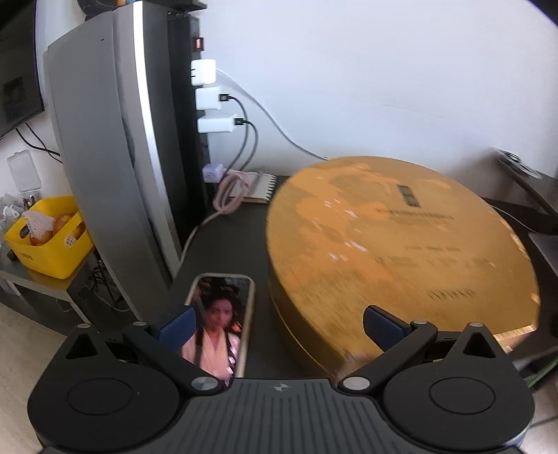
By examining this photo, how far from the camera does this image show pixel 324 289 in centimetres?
21.6

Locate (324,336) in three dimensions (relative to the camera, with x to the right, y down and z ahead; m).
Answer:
(0.032, 0.070, 0.186)

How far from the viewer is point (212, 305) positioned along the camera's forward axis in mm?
306

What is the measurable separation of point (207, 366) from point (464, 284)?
278 millimetres

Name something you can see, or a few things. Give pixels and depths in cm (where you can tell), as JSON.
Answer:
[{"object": "coiled pink cable", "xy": [230, 196]}, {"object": "phone", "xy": [223, 321], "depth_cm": 28.8}, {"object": "big round gold tin", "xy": [401, 244], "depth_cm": 25.4}, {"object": "dark desk", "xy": [237, 244], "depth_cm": 40.7}, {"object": "yellow basket", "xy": [48, 238]}, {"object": "small notebook", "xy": [261, 189], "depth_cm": 52.4}]

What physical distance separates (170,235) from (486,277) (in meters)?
0.516

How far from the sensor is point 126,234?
461mm

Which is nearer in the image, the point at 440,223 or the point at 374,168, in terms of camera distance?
the point at 440,223

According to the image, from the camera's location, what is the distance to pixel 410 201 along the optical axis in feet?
1.016

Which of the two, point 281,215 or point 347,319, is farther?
point 281,215

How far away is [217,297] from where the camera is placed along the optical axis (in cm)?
31.6

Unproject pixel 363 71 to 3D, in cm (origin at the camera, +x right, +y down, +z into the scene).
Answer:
(16.7, -35.9, 43.3)

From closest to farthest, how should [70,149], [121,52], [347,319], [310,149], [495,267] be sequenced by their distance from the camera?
[347,319] < [495,267] < [121,52] < [70,149] < [310,149]

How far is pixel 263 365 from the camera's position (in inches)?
10.16

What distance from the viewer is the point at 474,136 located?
47.5 cm

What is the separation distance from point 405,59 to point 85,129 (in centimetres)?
63.6

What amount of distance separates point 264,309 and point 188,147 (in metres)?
0.345

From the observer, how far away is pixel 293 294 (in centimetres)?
21.2
